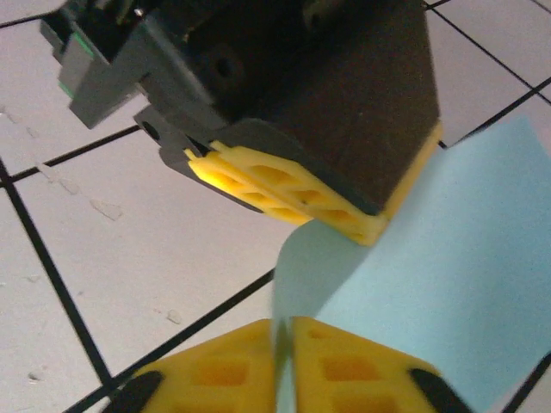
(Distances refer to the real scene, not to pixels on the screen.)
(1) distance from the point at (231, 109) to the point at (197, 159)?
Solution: approx. 3.3 cm
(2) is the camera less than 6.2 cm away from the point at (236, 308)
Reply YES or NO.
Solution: NO
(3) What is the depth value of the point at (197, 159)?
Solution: approx. 8.6 cm
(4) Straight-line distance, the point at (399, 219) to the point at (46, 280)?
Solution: approx. 15.7 cm
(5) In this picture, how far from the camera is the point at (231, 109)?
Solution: approx. 5.6 cm
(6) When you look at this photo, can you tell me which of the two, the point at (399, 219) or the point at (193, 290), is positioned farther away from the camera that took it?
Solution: the point at (399, 219)
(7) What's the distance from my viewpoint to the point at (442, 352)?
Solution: approx. 14.2 cm
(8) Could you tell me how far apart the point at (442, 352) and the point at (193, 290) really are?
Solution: approx. 10.8 cm
